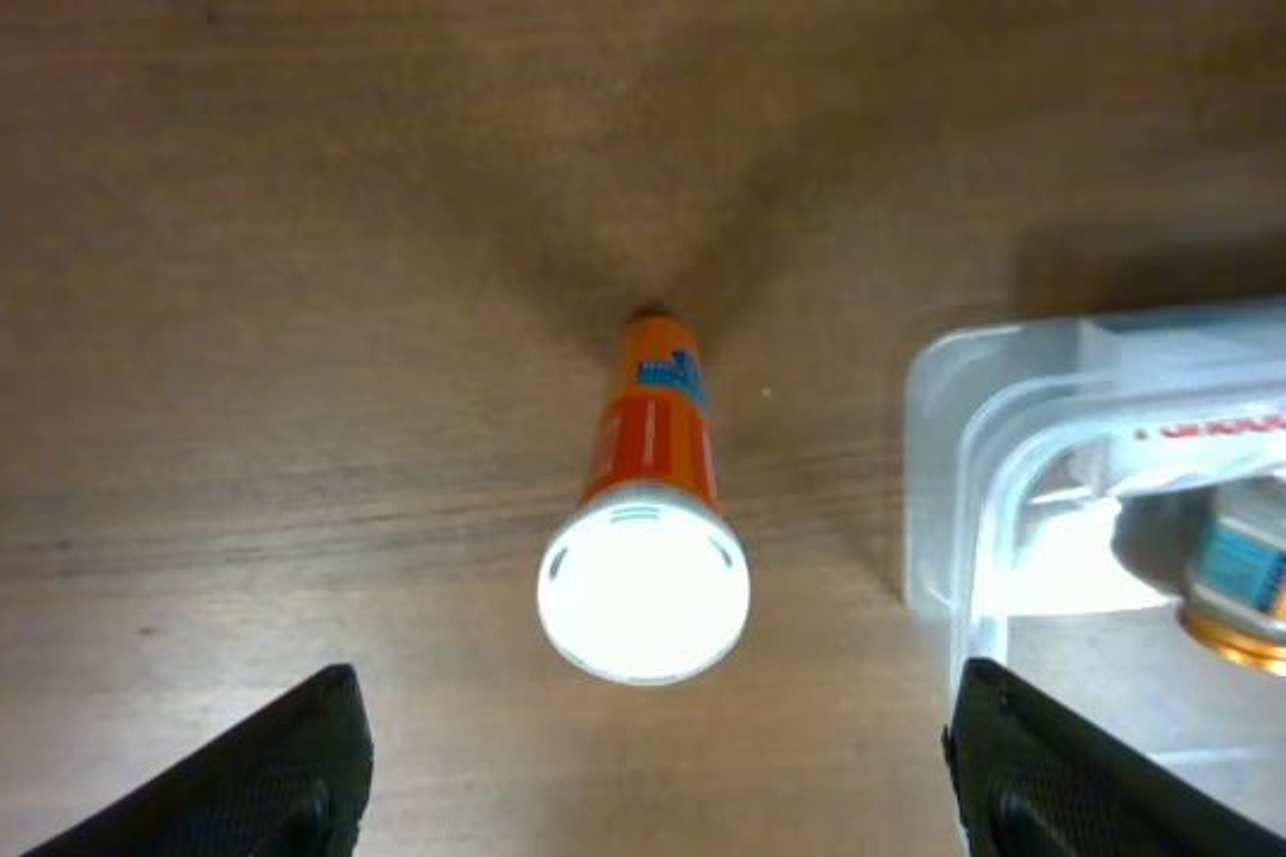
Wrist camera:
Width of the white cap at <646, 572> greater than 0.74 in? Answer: Yes.
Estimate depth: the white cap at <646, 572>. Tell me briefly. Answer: 4.9 in from the camera.
